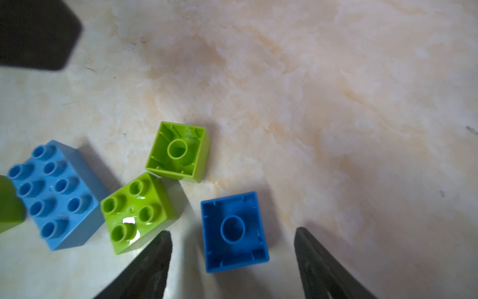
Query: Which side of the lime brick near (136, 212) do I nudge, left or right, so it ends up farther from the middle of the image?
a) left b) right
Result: b
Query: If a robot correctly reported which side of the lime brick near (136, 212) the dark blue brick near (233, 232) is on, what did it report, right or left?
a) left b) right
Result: b
